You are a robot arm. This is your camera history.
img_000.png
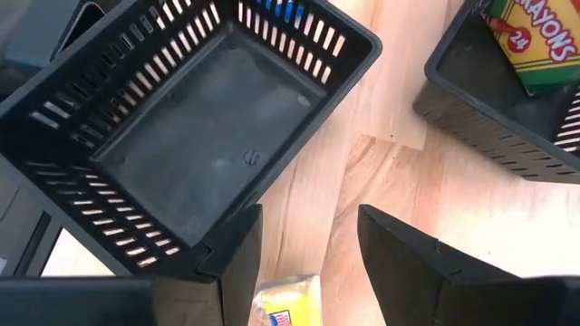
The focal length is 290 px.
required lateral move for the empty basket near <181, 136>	left
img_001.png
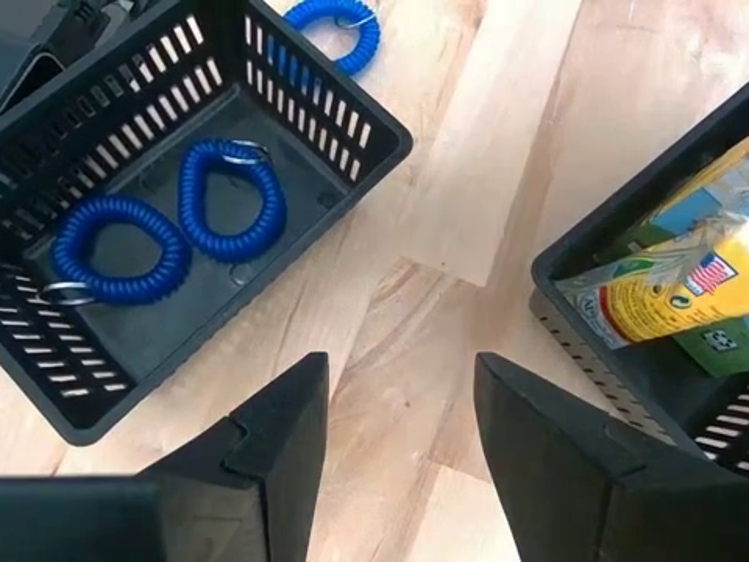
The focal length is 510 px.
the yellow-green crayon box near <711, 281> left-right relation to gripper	right
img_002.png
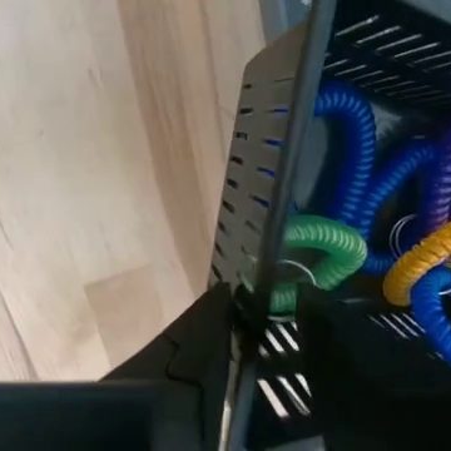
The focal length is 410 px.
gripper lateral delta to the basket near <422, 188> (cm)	8 to the right
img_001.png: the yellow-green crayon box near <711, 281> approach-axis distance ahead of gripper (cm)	4
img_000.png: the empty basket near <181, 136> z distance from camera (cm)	18
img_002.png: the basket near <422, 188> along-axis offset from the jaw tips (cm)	10
